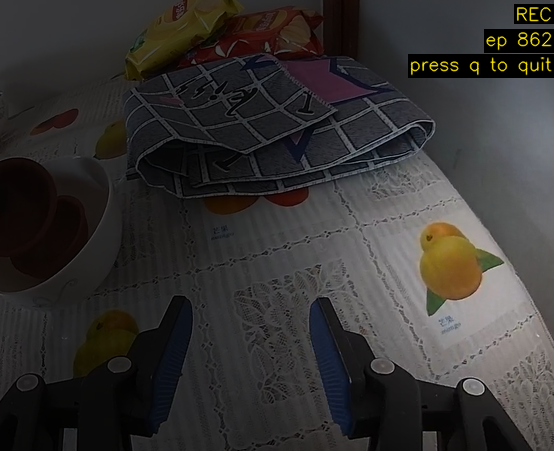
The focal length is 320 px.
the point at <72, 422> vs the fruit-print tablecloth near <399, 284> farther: The fruit-print tablecloth near <399, 284>
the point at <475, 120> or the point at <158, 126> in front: The point at <158, 126>
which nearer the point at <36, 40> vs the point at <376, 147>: The point at <376, 147>
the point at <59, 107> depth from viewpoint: 39.8 cm
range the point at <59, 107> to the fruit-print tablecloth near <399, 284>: 52.6 cm
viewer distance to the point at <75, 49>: 40.3 cm
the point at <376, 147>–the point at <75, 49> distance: 50.9 cm
